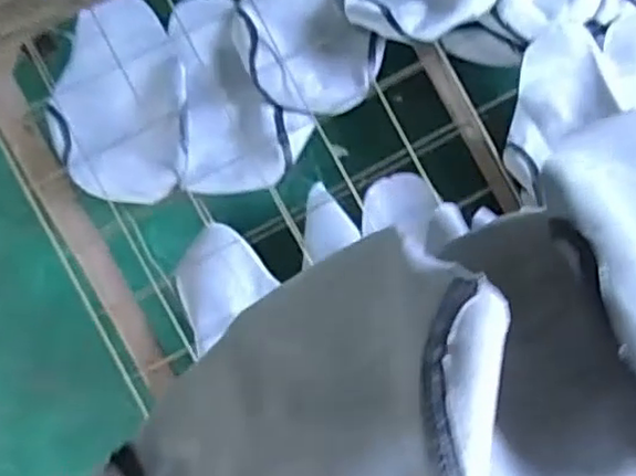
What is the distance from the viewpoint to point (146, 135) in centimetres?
104.8

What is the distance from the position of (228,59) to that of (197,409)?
2.506 feet

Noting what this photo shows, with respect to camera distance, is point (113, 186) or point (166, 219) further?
point (166, 219)

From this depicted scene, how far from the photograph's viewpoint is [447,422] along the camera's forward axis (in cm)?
27.3

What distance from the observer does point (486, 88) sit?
1.118 meters

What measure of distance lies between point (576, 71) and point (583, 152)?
624 millimetres

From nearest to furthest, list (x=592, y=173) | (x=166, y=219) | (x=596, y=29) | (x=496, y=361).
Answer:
(x=496, y=361), (x=592, y=173), (x=596, y=29), (x=166, y=219)

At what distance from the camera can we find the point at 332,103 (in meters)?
1.023

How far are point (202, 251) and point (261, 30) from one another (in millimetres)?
325

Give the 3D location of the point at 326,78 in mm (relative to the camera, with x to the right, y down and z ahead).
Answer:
(14, -228, 1033)

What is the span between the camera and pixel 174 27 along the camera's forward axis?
105.4cm

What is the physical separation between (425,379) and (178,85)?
855mm

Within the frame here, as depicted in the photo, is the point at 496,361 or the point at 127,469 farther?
the point at 127,469

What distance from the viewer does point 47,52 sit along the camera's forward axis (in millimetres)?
1141

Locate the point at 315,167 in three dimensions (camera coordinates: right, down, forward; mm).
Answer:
(-2, -116, 1188)

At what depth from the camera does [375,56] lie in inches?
40.93

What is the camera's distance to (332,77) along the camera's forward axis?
1.035 m

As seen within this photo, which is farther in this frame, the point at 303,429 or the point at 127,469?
the point at 127,469

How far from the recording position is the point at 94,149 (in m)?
1.055

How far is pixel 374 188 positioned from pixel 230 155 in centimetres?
21.3

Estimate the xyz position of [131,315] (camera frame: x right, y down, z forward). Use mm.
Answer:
(-269, 112, 1084)

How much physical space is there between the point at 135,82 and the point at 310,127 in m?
0.256

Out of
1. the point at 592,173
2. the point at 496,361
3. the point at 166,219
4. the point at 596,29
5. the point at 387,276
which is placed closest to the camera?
the point at 496,361
